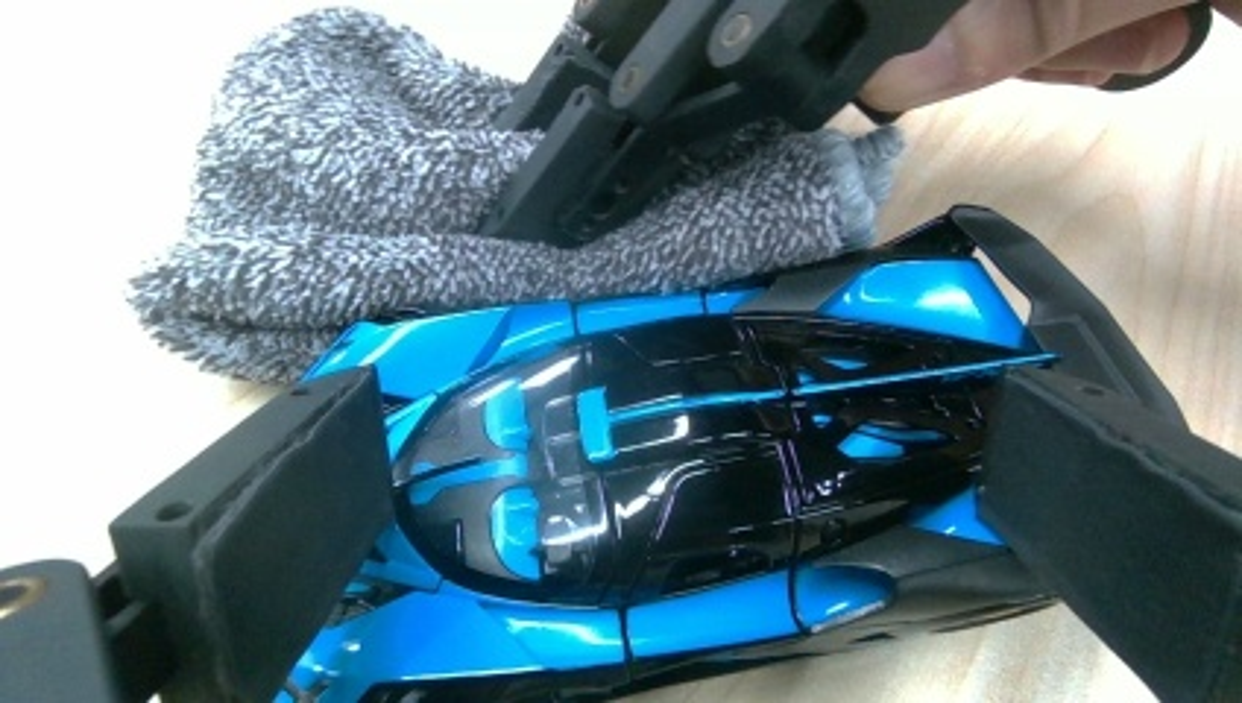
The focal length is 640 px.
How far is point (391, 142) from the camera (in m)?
0.119
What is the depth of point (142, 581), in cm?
5.6
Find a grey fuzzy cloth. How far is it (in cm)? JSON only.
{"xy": [358, 159], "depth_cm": 11.8}
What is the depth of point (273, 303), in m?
0.112
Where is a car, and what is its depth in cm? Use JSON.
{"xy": [686, 458], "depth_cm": 9.0}
